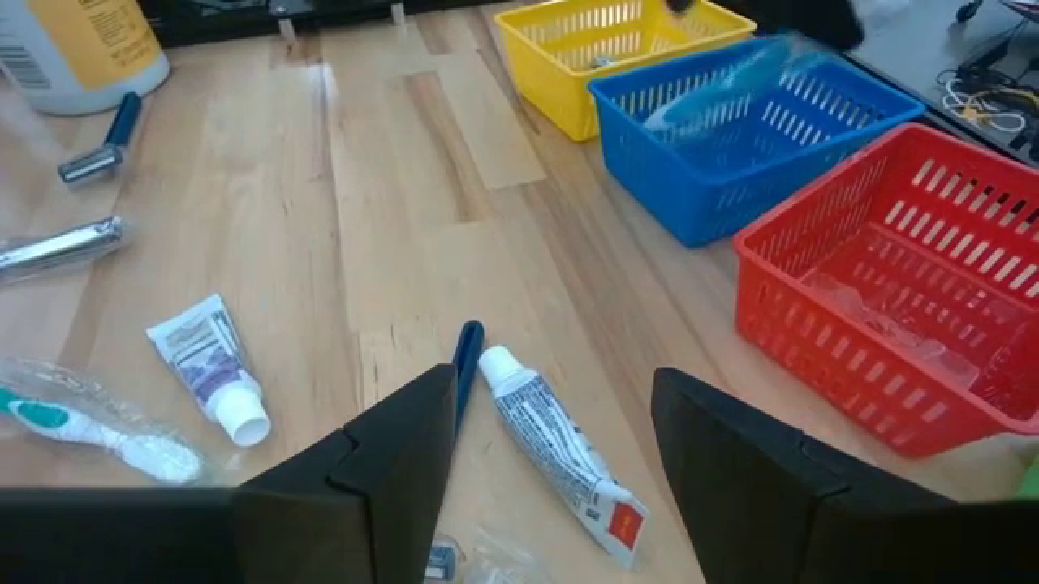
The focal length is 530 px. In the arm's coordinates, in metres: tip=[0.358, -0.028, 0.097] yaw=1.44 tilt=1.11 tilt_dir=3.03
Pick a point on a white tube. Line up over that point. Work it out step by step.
White tube: at (611, 513)
Spot straight below the gripper: (556, 557)
Offset right in the image: about 0.018 m
Offset up in the image: about 0.007 m
Image right, in the arm's axes = (cos(yaw), sin(yaw)) = (cos(1.44), sin(1.44)) = (0.130, 0.991)
Image up, in the arm's axes = (-sin(yaw), cos(yaw)) = (-0.991, 0.130)
Move = offset right * image right + offset up * image up = 0.018 * (0.130, 0.991) + 0.007 * (-0.991, 0.130) = (-0.005, 0.019) m
Goal = tip + move = (0.358, -0.028) + (-0.005, 0.019) = (0.353, -0.009) m
Length of the move = sqrt((-0.005)^2 + 0.019^2) = 0.01965 m
Lined up already (within 0.02 m)? 0.01965 < 0.02, so yes
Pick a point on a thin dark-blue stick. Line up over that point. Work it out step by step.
Thin dark-blue stick: at (471, 339)
Spot straight below the gripper: (556, 557)
Offset right in the image: about -0.036 m
Offset up in the image: about 0.094 m
Image right, in the arm's axes = (cos(yaw), sin(yaw)) = (cos(1.44), sin(1.44)) = (0.130, 0.991)
Image up, in the arm's axes = (-sin(yaw), cos(yaw)) = (-0.991, 0.130)
Move = offset right * image right + offset up * image up = -0.036 * (0.130, 0.991) + 0.094 * (-0.991, 0.130) = (-0.098, -0.023) m
Goal = tip + move = (0.358, -0.028) + (-0.098, -0.023) = (0.260, -0.051) m
Length of the move = sqrt((-0.098)^2 + (-0.023)^2) = 0.101 m
Lined up already (within 0.02 m)? 0.101 >= 0.02, so no
